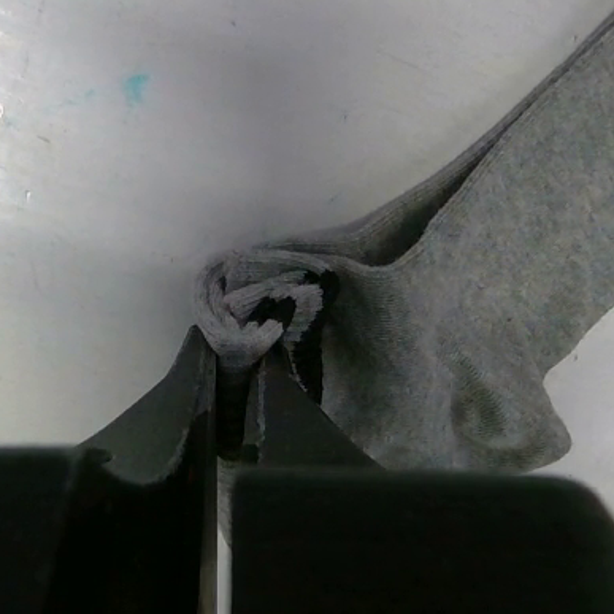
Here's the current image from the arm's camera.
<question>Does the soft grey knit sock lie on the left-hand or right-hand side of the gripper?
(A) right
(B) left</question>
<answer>(A)</answer>
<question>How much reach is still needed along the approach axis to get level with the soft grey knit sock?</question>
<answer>2.1 centimeters.</answer>
